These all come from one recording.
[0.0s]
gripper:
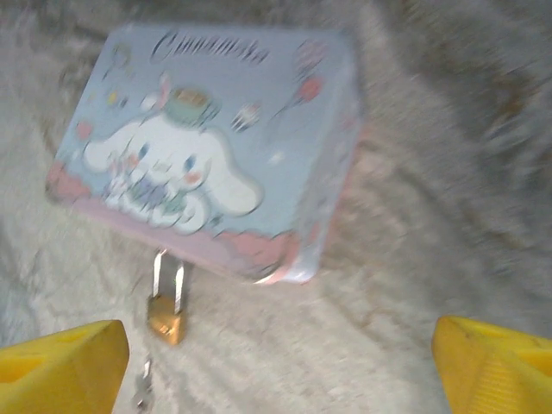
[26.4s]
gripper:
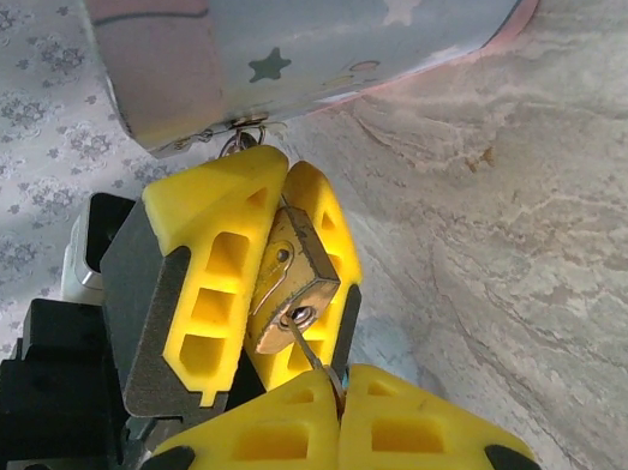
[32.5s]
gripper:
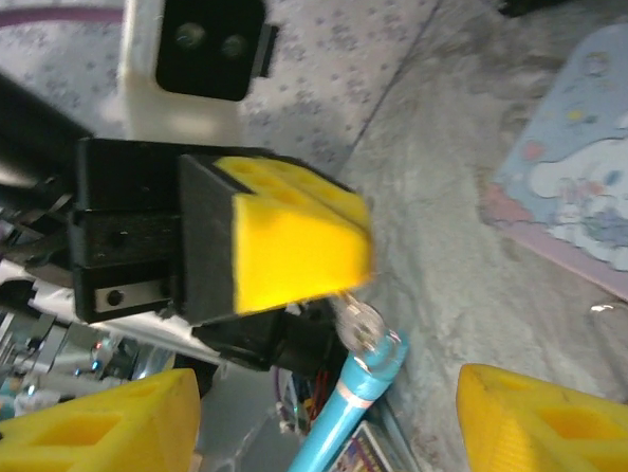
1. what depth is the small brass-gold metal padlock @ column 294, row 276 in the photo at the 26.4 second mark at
~4.4 inches
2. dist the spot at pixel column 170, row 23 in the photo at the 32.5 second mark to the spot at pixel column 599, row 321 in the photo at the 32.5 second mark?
~10.6 inches
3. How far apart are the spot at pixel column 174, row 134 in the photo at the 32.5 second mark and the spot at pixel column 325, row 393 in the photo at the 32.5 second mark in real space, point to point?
~14.1 inches
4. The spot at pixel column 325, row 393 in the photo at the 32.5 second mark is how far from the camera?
~17.5 inches
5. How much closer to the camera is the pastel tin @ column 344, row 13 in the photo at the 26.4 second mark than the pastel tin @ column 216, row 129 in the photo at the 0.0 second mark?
4.3 inches
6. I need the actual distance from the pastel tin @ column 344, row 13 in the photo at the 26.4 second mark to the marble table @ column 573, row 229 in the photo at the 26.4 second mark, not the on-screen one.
~2.4 inches
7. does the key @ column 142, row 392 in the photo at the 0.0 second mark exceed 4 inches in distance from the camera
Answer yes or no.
yes
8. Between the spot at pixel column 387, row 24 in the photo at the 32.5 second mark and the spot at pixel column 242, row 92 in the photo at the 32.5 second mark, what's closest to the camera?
the spot at pixel column 242, row 92 in the photo at the 32.5 second mark
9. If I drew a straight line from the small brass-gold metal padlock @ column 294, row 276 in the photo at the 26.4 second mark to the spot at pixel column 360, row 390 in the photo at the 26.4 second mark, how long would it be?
~1.4 inches
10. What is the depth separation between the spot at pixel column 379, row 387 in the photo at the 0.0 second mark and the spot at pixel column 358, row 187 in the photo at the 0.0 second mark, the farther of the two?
~1.2 inches
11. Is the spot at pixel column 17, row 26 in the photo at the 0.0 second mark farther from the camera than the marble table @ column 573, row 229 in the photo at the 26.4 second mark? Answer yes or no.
yes
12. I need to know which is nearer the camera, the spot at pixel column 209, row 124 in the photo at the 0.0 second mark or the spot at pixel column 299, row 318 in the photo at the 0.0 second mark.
the spot at pixel column 209, row 124 in the photo at the 0.0 second mark
